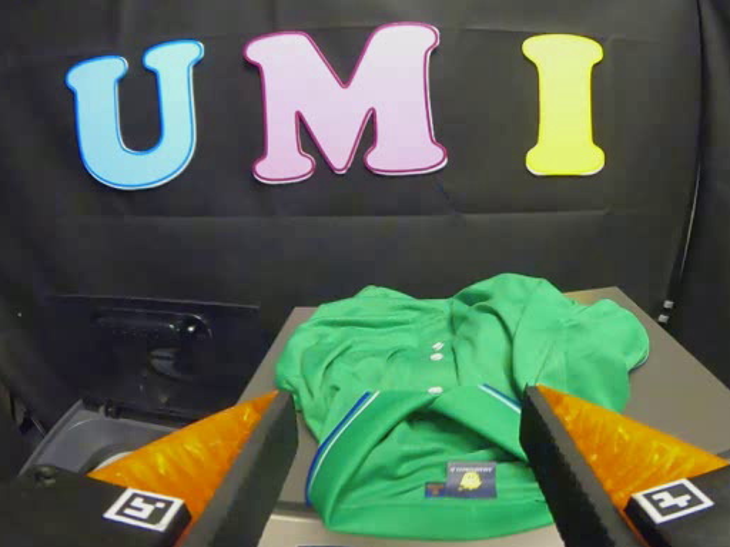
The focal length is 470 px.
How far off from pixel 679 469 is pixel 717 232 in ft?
3.012

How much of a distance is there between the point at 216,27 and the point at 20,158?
58.7 cm

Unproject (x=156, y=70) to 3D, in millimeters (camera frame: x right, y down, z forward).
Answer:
(-420, -428, 761)

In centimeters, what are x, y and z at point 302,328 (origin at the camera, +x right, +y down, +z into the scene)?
(-5.8, 5.9, 42.9)

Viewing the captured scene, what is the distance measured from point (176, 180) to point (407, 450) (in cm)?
77.0

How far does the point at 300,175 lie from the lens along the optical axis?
0.831m

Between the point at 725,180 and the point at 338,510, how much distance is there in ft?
3.051

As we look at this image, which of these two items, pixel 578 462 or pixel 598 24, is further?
pixel 598 24

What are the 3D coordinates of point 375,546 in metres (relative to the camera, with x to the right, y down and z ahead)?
(0.001, 0.185, 0.228)

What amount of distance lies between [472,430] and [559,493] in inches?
7.00

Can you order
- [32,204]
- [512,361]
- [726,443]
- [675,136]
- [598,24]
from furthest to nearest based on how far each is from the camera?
[32,204] → [675,136] → [598,24] → [512,361] → [726,443]

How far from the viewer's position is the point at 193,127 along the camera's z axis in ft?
2.633

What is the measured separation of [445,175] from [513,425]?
2.084 feet

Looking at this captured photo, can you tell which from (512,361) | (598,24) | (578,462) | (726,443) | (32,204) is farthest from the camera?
(32,204)

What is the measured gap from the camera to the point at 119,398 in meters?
0.629

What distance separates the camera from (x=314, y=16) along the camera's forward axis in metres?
0.718

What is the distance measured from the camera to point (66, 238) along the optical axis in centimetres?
89.9

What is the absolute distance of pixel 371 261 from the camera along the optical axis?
2.892 feet

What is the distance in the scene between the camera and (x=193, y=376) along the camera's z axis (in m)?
0.604

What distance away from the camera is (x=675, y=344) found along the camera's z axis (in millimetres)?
344

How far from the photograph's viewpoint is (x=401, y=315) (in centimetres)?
45.3

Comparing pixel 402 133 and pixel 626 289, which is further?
pixel 626 289

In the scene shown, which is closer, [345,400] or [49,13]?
[345,400]
